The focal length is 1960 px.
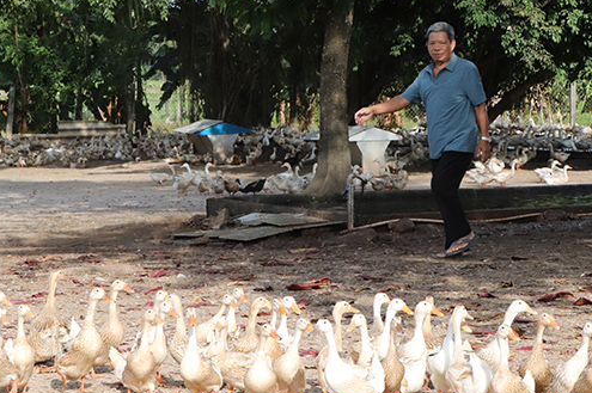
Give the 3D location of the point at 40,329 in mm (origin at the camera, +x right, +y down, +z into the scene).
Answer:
(-1596, 828, 12200)

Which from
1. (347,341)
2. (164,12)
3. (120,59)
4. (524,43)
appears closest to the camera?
(347,341)

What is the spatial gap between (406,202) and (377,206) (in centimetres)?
56

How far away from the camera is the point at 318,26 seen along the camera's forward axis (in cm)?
5143

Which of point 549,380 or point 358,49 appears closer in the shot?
point 549,380

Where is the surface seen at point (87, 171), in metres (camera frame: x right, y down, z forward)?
(-5.97, -0.72, 56.07)

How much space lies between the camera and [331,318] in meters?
13.6

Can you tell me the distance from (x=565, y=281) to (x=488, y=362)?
21.0 ft

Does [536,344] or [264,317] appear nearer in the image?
[536,344]

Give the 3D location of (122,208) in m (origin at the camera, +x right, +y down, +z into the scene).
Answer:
(-2.89, 0.20, 32.54)

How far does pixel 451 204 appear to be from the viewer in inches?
715

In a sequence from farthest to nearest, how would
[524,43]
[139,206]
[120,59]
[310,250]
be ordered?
[120,59]
[524,43]
[139,206]
[310,250]

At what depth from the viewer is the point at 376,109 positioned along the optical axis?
17.9 meters

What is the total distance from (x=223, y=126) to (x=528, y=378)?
168 ft

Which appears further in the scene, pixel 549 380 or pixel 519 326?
pixel 519 326

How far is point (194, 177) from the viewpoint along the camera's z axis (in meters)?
37.4

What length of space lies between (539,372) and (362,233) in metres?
12.3

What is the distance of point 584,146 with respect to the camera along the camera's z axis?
5376 centimetres

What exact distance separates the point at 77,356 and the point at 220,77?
53.1 m

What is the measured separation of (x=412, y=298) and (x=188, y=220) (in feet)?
39.0

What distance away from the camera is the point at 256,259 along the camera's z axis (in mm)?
19627

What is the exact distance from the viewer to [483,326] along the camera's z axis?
42.2 feet

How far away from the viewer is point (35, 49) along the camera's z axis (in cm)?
6426
